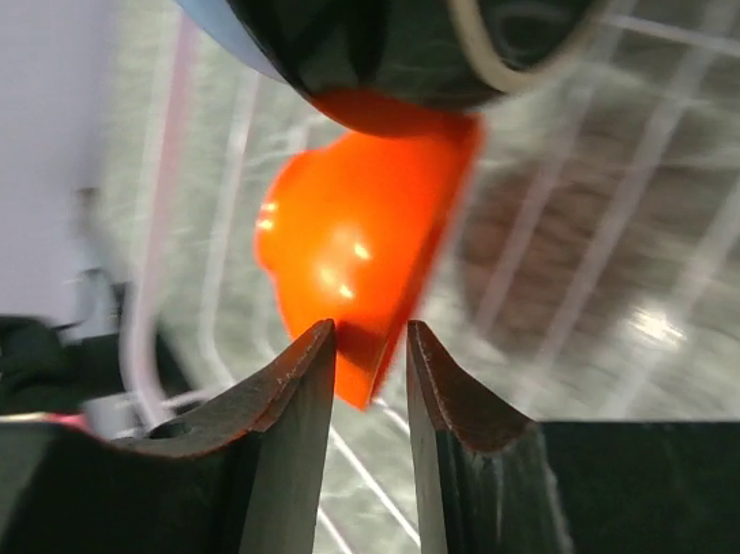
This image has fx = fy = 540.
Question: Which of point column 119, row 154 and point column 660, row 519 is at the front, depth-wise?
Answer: point column 660, row 519

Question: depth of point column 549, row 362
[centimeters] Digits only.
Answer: 22.1

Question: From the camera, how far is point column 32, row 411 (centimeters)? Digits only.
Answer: 47.9

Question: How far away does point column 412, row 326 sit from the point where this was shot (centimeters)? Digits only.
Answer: 13.9

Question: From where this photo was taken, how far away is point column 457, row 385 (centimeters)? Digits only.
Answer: 9.6

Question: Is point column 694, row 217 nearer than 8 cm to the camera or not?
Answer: No

